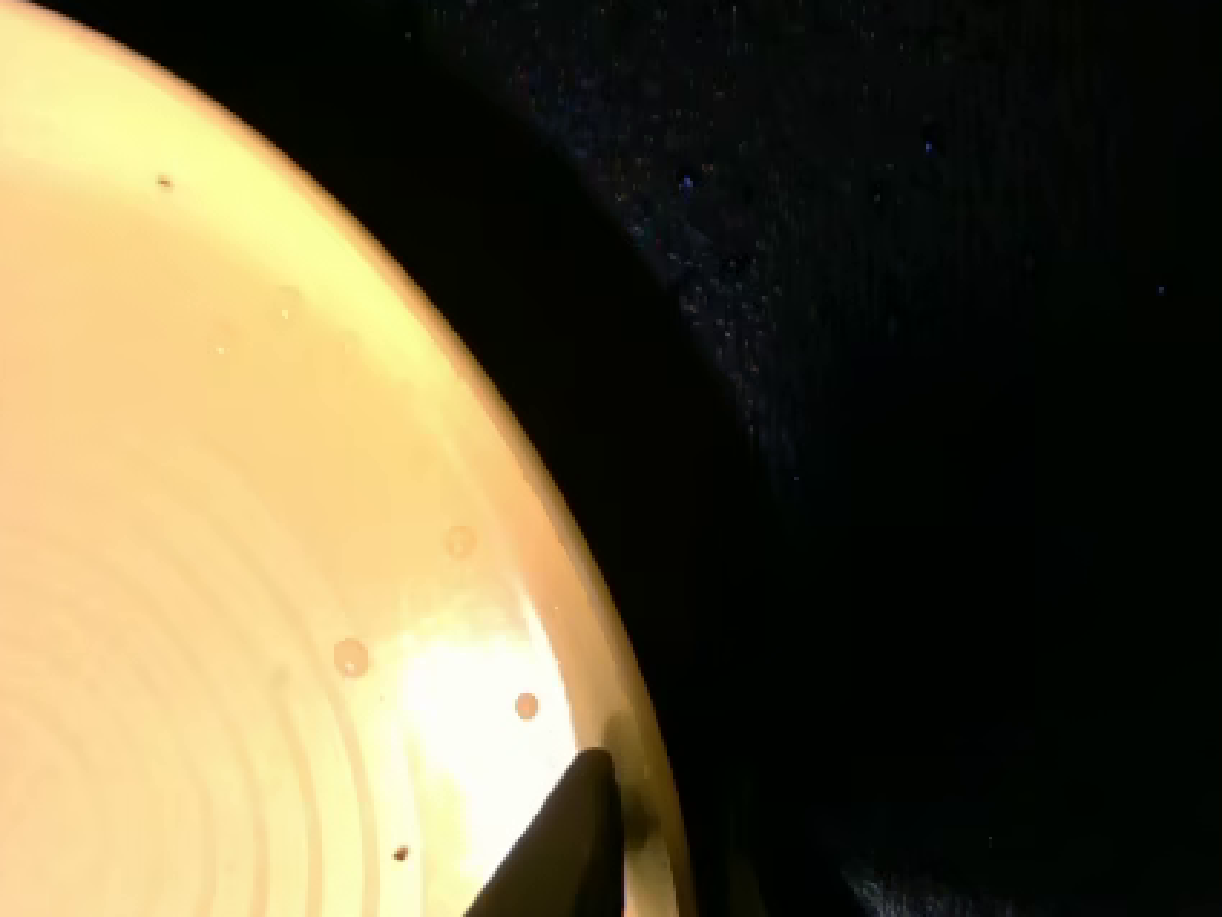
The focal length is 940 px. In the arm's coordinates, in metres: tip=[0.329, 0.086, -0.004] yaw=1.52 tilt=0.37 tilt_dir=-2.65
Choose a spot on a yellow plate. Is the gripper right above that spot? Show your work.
Yellow plate: at (133, 429)
Spot straight below the gripper: (673, 792)
Offset right in the picture ≈ -0.067 m
Offset up in the picture ≈ 0.040 m
Picture right, in the arm's axes = (cos(yaw), sin(yaw)) = (cos(1.52), sin(1.52)) = (0.051, 0.999)
Picture up, in the arm's axes = (-sin(yaw), cos(yaw)) = (-0.999, 0.051)
Move = offset right * picture right + offset up * picture up = -0.067 * (0.051, 0.999) + 0.040 * (-0.999, 0.051) = (-0.043, -0.065) m
Goal = tip + move = (0.329, 0.086) + (-0.043, -0.065) = (0.286, 0.021) m
Length of the move = sqrt((-0.043)^2 + (-0.065)^2) = 0.078 m
Lined up (within 0.02 m)? 0.078 >= 0.02, so no
